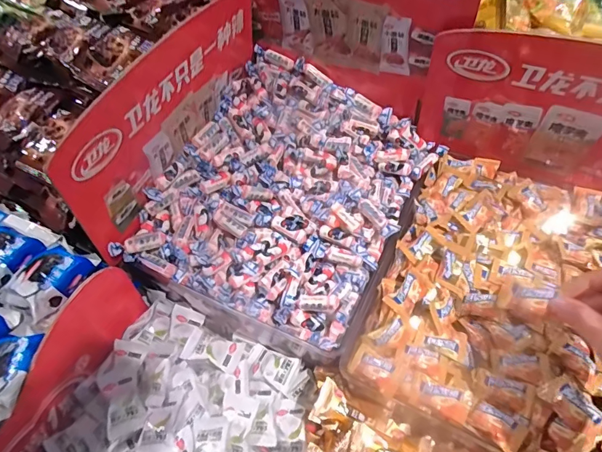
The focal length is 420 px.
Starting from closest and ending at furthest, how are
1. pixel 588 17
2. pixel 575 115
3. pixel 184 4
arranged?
1. pixel 575 115
2. pixel 184 4
3. pixel 588 17

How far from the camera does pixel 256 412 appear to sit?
1.281 feet

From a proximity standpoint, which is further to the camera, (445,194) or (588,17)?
(588,17)

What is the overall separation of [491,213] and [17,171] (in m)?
0.471

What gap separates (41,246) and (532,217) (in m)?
0.493

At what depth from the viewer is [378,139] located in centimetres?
48.6

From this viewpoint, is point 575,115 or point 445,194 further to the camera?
point 445,194

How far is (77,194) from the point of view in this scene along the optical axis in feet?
1.119

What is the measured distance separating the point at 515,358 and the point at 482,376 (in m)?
0.033

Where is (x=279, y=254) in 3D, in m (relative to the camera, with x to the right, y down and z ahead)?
(-0.021, 0.028, 0.408)

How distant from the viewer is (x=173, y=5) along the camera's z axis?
461 millimetres

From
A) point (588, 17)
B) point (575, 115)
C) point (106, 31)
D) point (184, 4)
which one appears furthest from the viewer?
point (588, 17)

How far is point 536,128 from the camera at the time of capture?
0.414 m

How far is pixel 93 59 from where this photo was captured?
16.11 inches

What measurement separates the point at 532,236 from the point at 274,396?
0.305 metres

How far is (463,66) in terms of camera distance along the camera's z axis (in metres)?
0.391

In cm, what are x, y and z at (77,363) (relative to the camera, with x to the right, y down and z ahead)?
(-21.5, 13.2, 39.9)

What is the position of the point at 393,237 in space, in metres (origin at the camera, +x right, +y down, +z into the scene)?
(0.096, 0.012, 0.431)

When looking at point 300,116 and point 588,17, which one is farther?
point 588,17

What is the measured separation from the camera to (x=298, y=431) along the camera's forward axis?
391 mm

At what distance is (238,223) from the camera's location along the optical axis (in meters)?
0.418

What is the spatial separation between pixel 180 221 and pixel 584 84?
0.393m

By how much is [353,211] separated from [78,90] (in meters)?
0.308
